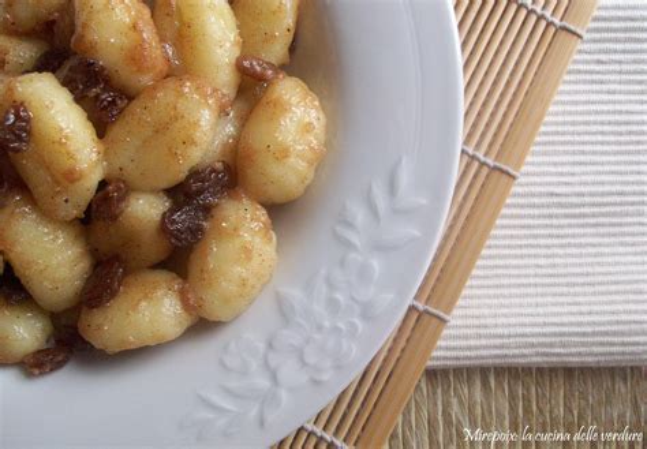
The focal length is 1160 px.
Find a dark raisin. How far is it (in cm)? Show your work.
Position in the image: (104, 283)
Opposite edges: (86, 306), (120, 258)
Apparent size = √((120 - 86)² + (306 - 258)²) = 59 px
Real size ≈ 1.2 cm
Depth = focal length × real size / apparent size = 1160 × 1.2 / 59 = 23.6 cm
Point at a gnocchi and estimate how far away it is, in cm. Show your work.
Position in the image: (232, 258)
Opposite edges: (213, 320), (250, 198)
Apparent size = √((250 - 213)² + (320 - 198)²) = 127 px
Real size ≈ 2.7 cm
Depth = focal length × real size / apparent size = 1160 × 2.7 / 127 = 24.7 cm
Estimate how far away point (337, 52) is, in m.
0.253
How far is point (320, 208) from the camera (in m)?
0.255
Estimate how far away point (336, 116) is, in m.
0.254
